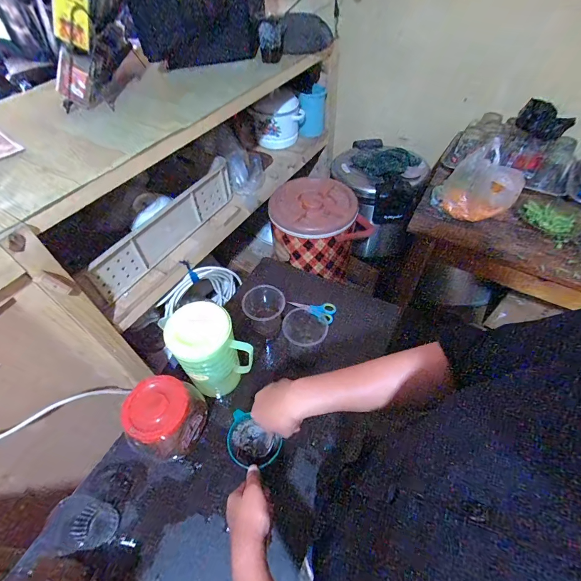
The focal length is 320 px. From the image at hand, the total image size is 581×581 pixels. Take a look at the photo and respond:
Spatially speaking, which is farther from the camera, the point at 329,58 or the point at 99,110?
the point at 329,58

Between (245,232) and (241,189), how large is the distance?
1.560 feet

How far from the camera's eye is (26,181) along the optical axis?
0.665 metres

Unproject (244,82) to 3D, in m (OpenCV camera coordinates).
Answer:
(-0.162, -0.733, 1.144)

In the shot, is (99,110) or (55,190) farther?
(99,110)

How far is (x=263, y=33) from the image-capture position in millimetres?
993

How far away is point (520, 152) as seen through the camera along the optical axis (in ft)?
3.361

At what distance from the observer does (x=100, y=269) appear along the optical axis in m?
0.805

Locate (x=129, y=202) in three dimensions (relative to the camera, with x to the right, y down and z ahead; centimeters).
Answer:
(-45.7, -25.0, 92.2)

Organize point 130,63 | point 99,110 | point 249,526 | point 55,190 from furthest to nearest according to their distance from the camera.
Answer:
point 130,63 > point 99,110 > point 55,190 > point 249,526

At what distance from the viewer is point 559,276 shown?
0.866m

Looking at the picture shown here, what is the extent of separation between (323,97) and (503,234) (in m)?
0.879

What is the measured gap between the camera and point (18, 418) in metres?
0.742

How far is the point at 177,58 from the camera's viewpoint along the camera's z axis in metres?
1.061

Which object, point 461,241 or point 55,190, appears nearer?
point 55,190

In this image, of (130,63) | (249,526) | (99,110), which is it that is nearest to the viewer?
(249,526)

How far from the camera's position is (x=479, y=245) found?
93.2 centimetres

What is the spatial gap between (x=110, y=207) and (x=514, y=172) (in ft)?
3.820

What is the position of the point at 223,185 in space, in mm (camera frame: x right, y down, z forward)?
(-221, -346, 1071)

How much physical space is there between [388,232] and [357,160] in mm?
369

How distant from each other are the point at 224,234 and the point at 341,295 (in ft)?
1.474

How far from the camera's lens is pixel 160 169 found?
3.488 feet

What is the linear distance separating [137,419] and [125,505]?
0.172 metres
